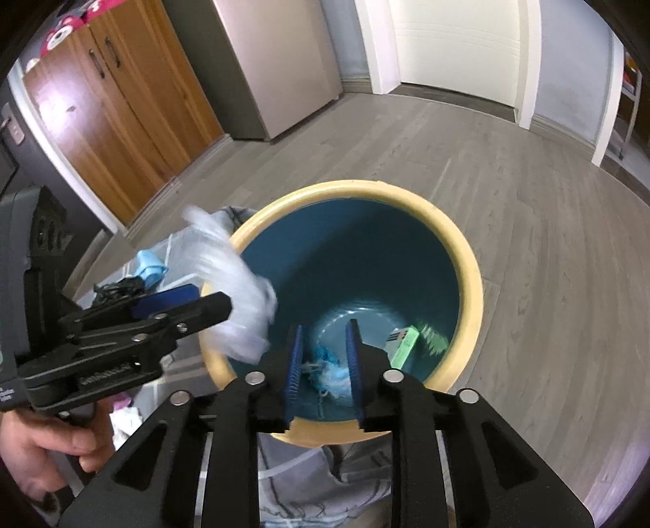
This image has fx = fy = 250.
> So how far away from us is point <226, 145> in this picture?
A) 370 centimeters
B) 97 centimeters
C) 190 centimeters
B)
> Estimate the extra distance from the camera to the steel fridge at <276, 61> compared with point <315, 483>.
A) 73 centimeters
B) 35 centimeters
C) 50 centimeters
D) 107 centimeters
C)
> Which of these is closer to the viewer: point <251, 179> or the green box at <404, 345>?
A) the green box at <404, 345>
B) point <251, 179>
A)
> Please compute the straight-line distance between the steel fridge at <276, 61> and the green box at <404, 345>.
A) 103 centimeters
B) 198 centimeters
A)
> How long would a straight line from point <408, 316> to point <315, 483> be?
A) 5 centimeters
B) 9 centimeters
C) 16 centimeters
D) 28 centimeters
D)
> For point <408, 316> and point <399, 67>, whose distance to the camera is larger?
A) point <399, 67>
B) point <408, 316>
A)
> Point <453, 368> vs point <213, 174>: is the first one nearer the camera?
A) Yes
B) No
A)
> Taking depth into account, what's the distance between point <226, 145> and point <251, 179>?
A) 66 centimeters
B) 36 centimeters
B)
